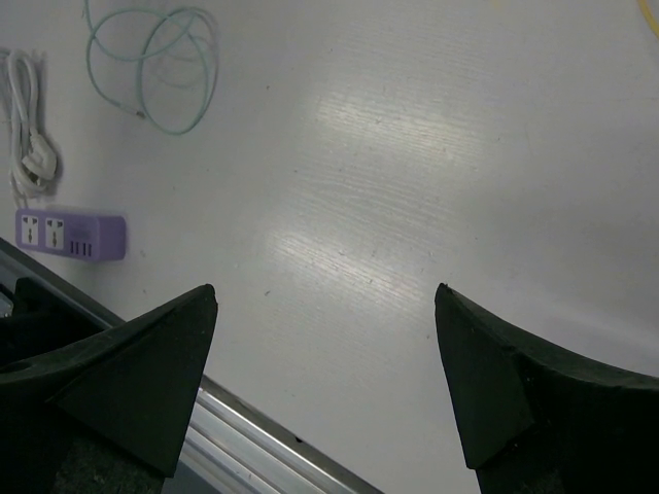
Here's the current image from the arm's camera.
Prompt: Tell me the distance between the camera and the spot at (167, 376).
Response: 10.8 cm.

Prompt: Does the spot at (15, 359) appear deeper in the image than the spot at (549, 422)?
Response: Yes.

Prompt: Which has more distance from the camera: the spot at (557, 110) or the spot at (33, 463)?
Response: The spot at (557, 110).

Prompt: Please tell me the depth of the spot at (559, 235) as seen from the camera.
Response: 25.9 cm.

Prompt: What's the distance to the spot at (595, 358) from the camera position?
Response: 25.4 cm.

